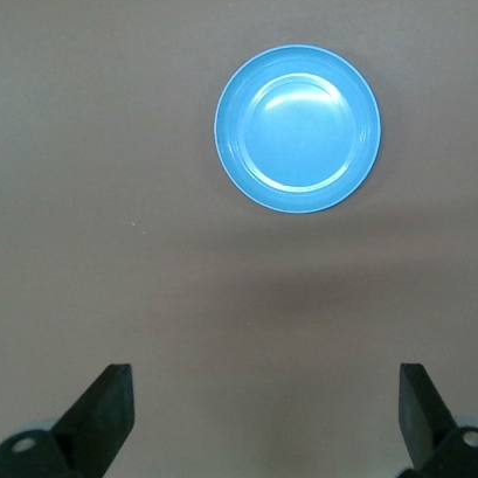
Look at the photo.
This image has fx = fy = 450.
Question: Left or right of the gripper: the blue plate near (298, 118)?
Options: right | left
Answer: right

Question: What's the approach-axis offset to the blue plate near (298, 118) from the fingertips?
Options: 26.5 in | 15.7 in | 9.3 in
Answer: 15.7 in

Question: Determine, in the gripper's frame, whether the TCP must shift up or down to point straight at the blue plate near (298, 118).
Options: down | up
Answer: up

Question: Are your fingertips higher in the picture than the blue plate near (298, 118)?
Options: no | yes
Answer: no

